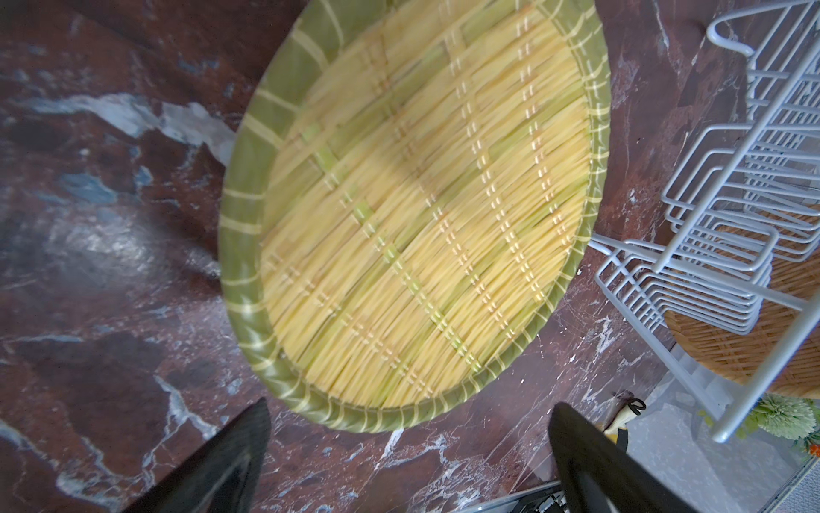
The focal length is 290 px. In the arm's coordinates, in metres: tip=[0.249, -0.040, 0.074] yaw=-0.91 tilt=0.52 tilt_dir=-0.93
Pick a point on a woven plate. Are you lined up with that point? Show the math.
Woven plate: pixel (414, 178)
Going straight down, the gripper lands at: (367, 346)
Error right in the picture ≈ 0.028 m
Error up in the picture ≈ 0.061 m
Picture right, in the arm's axes = (cos(yaw), sin(yaw)) = (cos(-0.91), sin(-0.91)) = (0.614, -0.790)
Picture up, in the arm's axes = (-sin(yaw), cos(yaw)) = (0.790, 0.614)
Move = error right × picture right + error up × picture up = 0.028 × (0.614, -0.790) + 0.061 × (0.790, 0.614) = (0.065, 0.015) m
Goal = tip + move = (0.249, -0.040) + (0.065, 0.015) = (0.314, -0.025) m
Length of the move = √(0.065² + 0.015²) = 0.067 m
Lined up (within 0.02 m)? 0.067 ≥ 0.02, so no
